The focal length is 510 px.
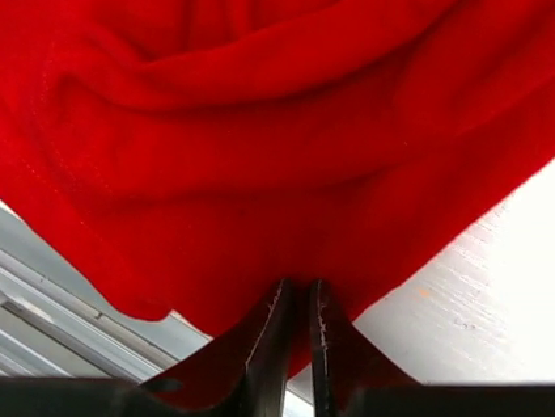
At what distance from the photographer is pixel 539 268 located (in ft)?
0.415

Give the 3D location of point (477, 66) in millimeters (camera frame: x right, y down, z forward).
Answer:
(46, -32, 115)

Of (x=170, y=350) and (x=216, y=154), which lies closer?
(x=216, y=154)

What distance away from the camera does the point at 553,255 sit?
124mm

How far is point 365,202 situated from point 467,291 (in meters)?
0.037

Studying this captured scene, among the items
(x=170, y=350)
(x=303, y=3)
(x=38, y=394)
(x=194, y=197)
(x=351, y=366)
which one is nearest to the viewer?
(x=38, y=394)

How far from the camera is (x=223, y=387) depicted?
76mm

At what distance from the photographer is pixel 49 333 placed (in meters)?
0.203

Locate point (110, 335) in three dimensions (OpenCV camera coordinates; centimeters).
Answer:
(-6.2, 4.7, 19.4)

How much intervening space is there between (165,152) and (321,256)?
0.165 ft

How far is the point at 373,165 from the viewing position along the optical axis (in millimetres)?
127

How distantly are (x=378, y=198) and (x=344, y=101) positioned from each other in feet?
0.085

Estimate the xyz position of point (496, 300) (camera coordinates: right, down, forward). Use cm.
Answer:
(5.9, 2.5, 13.2)

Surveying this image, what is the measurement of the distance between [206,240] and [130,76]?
0.048m

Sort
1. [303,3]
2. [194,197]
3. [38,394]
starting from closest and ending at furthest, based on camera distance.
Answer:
[38,394]
[303,3]
[194,197]

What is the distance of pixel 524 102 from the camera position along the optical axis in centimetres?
11.4

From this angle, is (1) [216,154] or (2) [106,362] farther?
(2) [106,362]

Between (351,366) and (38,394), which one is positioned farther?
(351,366)

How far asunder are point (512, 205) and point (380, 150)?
0.037 meters

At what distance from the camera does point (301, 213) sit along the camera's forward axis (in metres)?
0.139

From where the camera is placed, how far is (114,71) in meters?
0.140

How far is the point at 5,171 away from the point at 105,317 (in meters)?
0.063

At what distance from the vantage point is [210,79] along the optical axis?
13.1 centimetres
